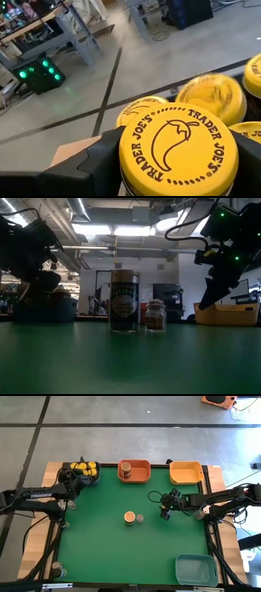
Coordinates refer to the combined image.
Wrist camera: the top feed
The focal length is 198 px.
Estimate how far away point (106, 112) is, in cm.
181.5
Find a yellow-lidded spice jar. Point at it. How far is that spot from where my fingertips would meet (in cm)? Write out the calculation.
Where the fingertips would meet: at (170, 138), depth ~ 11.0 cm
Yellow-lidded spice jar: at (178, 151), depth ~ 7.7 cm
Forward = object depth - fingertip depth = 7.7 - 11.0 = -3.3 cm
Right of the fingertips ~ 0.0 cm
Down from the fingertips ~ 0.0 cm
Total distance = sqrt(forward**2 + right**2 + down**2) = sqrt((-3.3)**2 + 0.0**2 + 0.0**2) = 3.3 cm
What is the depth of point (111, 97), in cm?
196.8
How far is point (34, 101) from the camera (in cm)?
266.2
